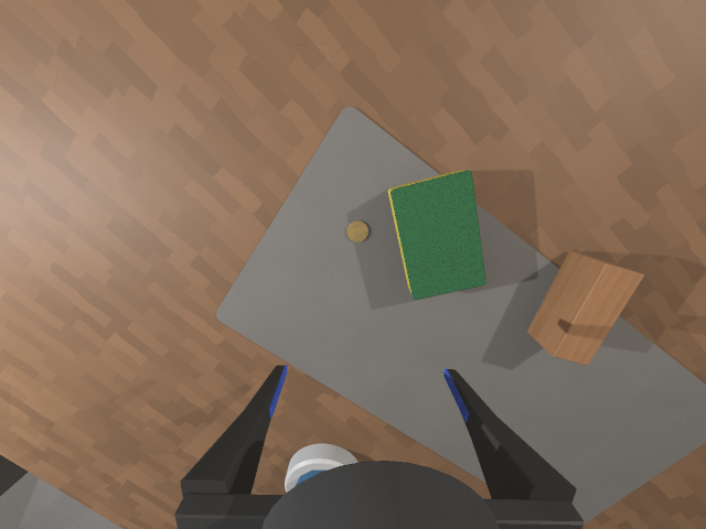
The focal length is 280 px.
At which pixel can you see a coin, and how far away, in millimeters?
(357, 230), 257 millimeters

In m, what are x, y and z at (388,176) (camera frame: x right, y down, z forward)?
(0.031, -0.076, 0.244)

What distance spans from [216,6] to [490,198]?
0.265 metres

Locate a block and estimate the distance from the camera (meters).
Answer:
(581, 306), 0.228 meters

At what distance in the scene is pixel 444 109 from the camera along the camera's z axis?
229mm

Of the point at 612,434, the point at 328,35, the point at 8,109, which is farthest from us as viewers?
the point at 612,434

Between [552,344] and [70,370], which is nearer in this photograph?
[552,344]

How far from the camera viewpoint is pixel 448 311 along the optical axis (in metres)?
0.279

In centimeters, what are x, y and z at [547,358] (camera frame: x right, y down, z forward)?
(19.9, 9.7, 29.0)

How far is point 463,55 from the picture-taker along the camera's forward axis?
0.715 feet

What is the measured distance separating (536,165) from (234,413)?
1.312ft

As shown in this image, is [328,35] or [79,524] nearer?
[328,35]

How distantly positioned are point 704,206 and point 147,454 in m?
0.638

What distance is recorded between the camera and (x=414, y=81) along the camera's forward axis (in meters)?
0.224

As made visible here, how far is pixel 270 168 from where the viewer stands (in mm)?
248

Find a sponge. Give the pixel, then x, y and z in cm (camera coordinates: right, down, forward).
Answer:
(439, 234), at (6.9, -2.4, 22.5)

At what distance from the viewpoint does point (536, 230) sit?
255 millimetres

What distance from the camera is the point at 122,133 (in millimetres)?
244

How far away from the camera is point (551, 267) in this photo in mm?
262

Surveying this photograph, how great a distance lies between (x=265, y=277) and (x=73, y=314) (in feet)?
0.704
